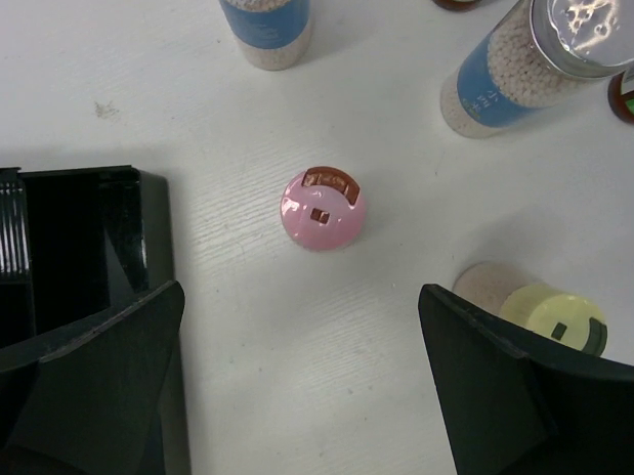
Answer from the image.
Can you measure the spot at pixel <266, 437> to the spot at pixel <249, 214>?
a: 0.419 meters b: 0.280 meters c: 0.187 meters
Answer: c
is the spot at pixel <498, 281> more distant from the lens than the spot at pixel <33, 459>
a: Yes b: No
Answer: a
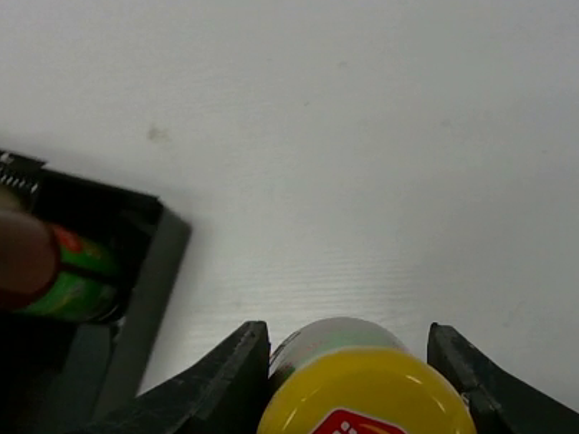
Can you measure the spot at pixel <288, 159> to the spot at pixel <533, 96>?
a: 0.174 meters b: 0.267 meters
Answer: a
is the spot at pixel <533, 96> more distant from the lens than the spot at pixel <275, 428>
a: Yes b: No
Answer: a
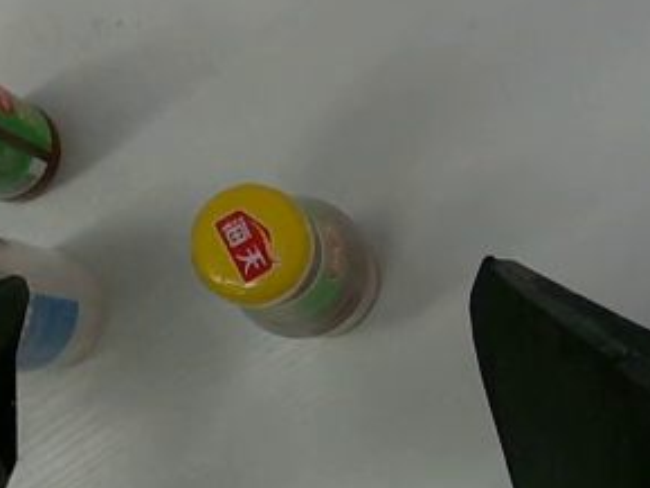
Can you measure the spot at pixel <545, 230> to the spot at pixel <271, 237>?
a: 0.210 meters b: 0.140 meters
Answer: a
is the spot at pixel <271, 237> more distant from the lens than the spot at pixel <167, 270>
a: No b: Yes
Answer: a
